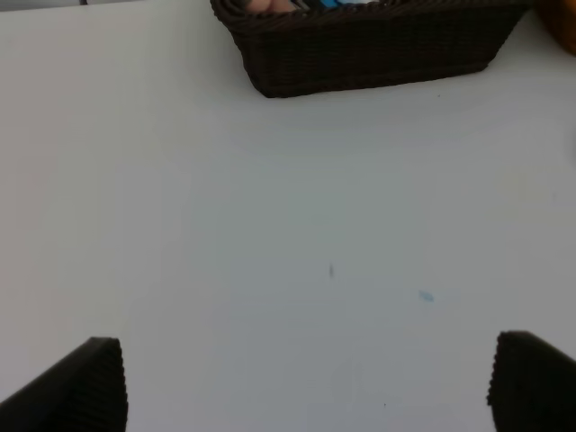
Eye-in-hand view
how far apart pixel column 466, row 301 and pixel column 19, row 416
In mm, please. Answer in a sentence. I get 330 mm.
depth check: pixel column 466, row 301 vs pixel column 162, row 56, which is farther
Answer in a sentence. Pixel column 162, row 56 is farther.
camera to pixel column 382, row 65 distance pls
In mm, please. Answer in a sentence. I'd say 452 mm.
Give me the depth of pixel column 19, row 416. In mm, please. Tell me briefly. Maybe 87 mm.
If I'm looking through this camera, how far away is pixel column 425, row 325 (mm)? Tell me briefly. Close to 363 mm.
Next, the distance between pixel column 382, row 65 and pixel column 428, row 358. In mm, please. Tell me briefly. Approximately 239 mm.
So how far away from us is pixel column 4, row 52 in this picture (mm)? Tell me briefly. 523 mm or so.
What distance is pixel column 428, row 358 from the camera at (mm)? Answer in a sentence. I'd say 350 mm.
